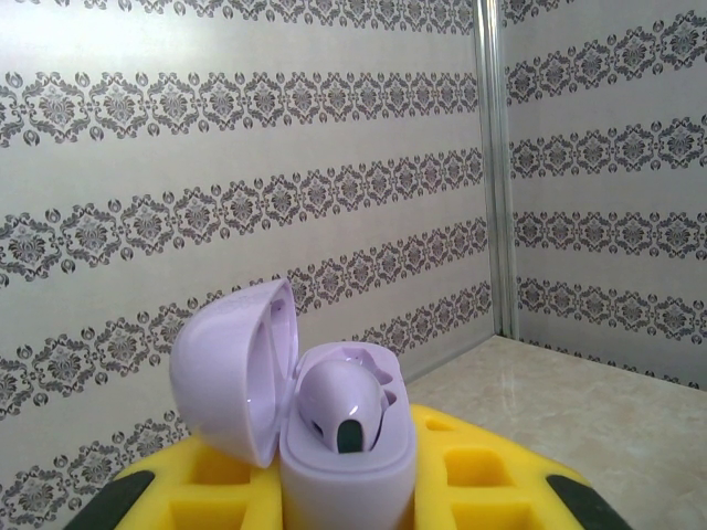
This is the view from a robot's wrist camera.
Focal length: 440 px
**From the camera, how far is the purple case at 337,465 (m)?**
0.06

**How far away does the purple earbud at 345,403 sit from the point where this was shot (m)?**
0.06

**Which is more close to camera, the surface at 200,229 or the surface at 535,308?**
surface at 200,229

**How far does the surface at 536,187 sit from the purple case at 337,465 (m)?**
0.84

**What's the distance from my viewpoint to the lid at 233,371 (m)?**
0.06

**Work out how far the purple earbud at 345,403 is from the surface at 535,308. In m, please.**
0.89

